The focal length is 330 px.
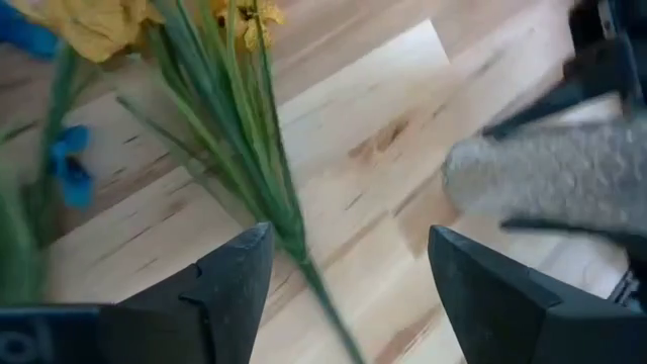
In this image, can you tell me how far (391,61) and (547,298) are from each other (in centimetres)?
16.6

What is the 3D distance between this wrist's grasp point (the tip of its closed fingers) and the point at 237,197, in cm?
7.6

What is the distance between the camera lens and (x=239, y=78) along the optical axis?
0.516 ft

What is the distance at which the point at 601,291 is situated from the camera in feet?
0.98

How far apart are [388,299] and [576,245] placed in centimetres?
19.8

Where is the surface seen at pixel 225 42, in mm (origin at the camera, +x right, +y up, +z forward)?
(-48, 68, 157)

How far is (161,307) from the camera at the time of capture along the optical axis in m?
0.06

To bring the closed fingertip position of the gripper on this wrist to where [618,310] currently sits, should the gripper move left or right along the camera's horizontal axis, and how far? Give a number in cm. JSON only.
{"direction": "right", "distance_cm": 4.0}

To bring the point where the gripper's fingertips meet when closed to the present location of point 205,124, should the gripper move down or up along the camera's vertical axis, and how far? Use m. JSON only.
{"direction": "up", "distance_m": 0.047}

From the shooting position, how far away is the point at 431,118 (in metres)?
0.21

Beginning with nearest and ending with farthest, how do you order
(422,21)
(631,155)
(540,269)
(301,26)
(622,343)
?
(622,343)
(631,155)
(301,26)
(422,21)
(540,269)

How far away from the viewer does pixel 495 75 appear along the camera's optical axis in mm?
235

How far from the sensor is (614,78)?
169 mm

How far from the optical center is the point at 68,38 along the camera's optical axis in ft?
0.42

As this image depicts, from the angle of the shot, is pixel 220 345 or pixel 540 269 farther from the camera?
pixel 540 269

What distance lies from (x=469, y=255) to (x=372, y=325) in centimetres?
13.1

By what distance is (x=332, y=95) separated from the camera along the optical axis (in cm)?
18.1

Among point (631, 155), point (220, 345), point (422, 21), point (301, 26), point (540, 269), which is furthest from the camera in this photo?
point (540, 269)

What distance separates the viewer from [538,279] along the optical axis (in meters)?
0.07

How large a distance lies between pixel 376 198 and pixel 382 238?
0.080 ft

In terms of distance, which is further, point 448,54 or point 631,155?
point 448,54

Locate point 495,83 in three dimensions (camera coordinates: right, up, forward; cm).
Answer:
(12.3, 7.3, 23.5)

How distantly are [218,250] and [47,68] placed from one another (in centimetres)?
11.5

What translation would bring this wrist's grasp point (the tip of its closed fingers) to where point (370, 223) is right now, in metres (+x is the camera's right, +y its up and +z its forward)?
(0.016, -0.004, 0.084)

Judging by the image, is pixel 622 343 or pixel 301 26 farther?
pixel 301 26

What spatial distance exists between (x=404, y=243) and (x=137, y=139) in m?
0.16

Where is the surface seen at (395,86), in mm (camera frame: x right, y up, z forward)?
(43, 59, 199)
